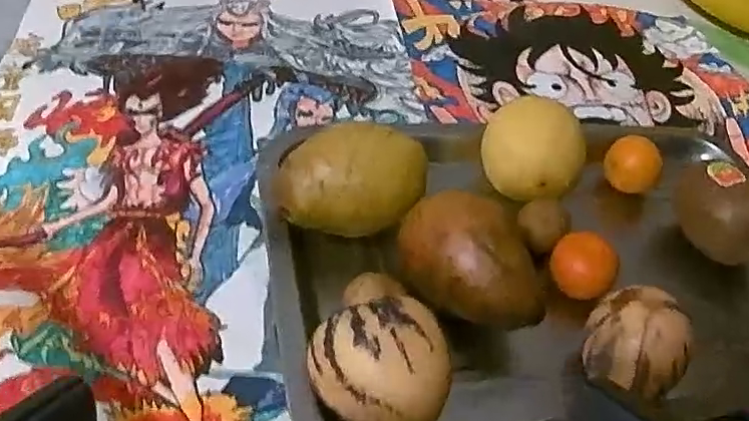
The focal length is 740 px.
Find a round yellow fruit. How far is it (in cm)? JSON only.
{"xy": [532, 146], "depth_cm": 36.6}
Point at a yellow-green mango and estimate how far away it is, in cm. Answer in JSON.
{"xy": [352, 179], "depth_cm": 32.6}
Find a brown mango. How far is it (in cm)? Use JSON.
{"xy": [467, 260], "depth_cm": 30.0}
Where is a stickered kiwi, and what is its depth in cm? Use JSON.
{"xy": [725, 215], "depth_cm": 34.7}
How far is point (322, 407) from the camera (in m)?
0.274
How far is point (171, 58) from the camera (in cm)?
43.0
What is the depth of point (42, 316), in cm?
29.2
